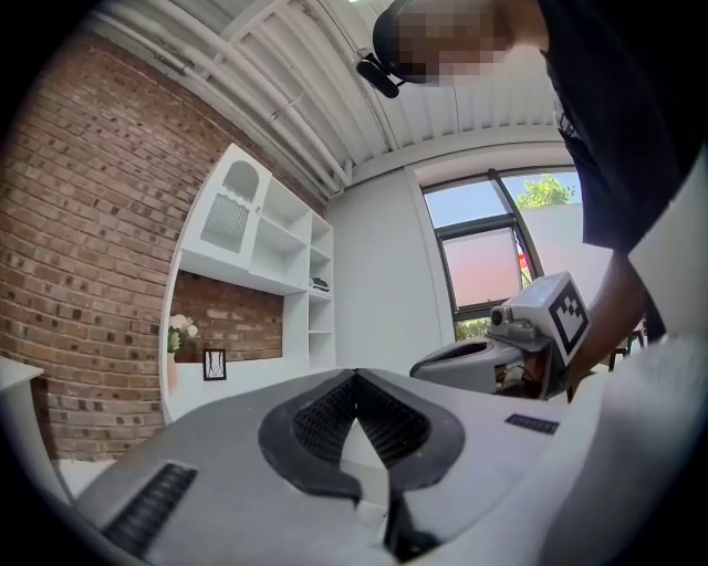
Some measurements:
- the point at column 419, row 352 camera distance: 121.4 centimeters
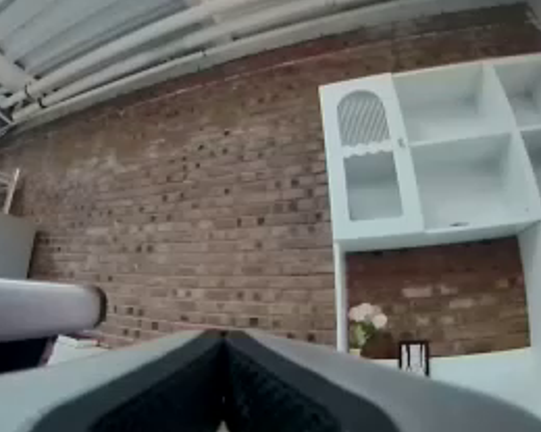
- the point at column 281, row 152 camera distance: 144.5 centimeters
